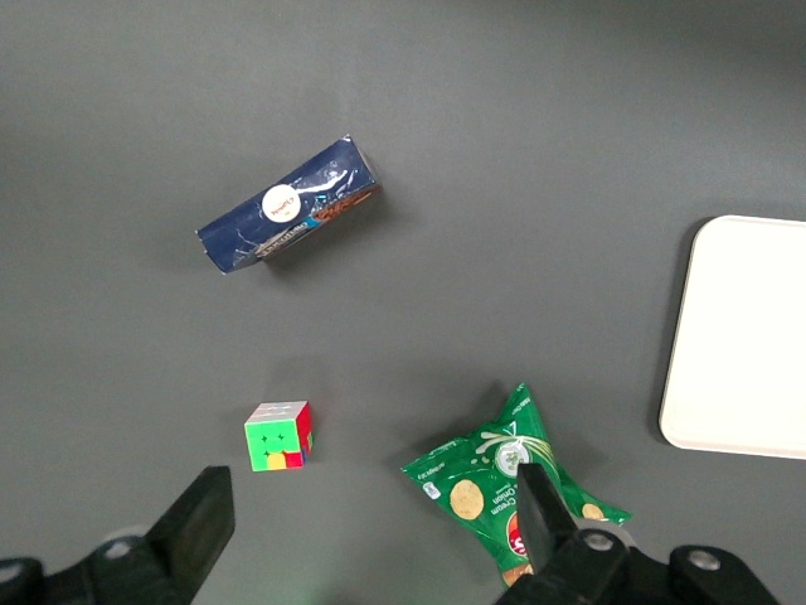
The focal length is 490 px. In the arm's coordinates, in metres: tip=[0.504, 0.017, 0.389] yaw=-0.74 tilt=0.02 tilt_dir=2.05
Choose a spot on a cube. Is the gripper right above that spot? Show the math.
Cube: at (278, 435)
Spot straight below the gripper: (399, 307)
Offset right in the image ≈ -0.113 m
Offset up in the image ≈ -0.110 m
Image right, in the arm's axes = (cos(yaw), sin(yaw)) = (cos(-0.74), sin(-0.74)) = (0.738, -0.674)
Image up, in the arm's axes = (-sin(yaw), cos(yaw)) = (0.674, 0.738)
Move = offset right · image right + offset up · image up = -0.113 · (0.738, -0.674) + (-0.110) · (0.674, 0.738) = (-0.158, -0.005) m
New position = tip + move = (0.504, 0.017) + (-0.158, -0.005) = (0.346, 0.012) m
Distance to move = √((-0.158)² + (-0.005)²) = 0.158 m
Lined up (within 0.02 m)? 0.158 ≥ 0.02, so no
